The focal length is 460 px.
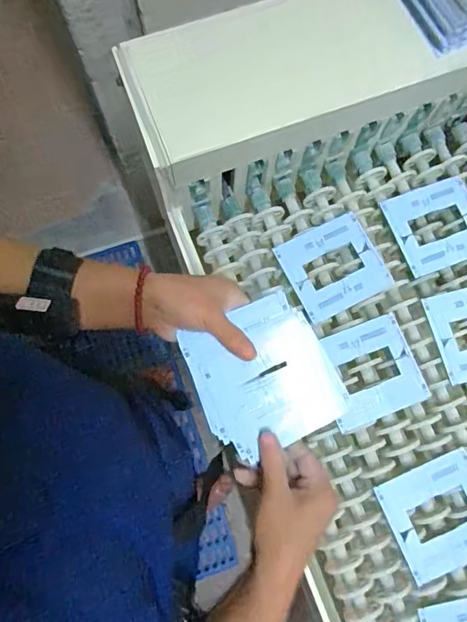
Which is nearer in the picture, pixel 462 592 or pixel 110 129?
pixel 462 592

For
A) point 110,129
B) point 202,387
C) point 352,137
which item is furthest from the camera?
point 110,129

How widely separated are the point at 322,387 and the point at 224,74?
419 mm

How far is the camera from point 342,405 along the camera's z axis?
0.423m

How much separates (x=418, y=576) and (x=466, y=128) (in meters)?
0.541

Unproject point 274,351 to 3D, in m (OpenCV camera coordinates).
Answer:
(0.038, 0.038, 0.432)

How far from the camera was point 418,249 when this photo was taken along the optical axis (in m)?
0.545

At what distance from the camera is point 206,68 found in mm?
576

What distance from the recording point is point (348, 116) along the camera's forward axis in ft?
1.625

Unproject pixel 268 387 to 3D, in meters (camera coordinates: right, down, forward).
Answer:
(0.032, 0.071, 0.427)

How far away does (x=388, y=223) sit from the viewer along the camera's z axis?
21.91 inches

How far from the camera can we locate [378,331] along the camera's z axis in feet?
1.706

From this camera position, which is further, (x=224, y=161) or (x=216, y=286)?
(x=224, y=161)

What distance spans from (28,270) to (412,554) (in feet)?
1.508

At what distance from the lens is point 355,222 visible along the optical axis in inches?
21.66

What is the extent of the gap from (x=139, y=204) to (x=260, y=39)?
1.199 m

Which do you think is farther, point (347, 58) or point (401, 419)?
point (347, 58)

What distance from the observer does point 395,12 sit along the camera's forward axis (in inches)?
22.44

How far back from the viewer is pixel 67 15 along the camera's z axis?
728 millimetres

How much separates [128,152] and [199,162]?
0.723 m

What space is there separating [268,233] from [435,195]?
207 mm

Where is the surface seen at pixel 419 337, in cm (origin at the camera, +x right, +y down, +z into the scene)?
(21.4, 3.0, 53.2)

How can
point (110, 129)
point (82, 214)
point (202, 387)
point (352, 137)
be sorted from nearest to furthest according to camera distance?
1. point (202, 387)
2. point (352, 137)
3. point (110, 129)
4. point (82, 214)
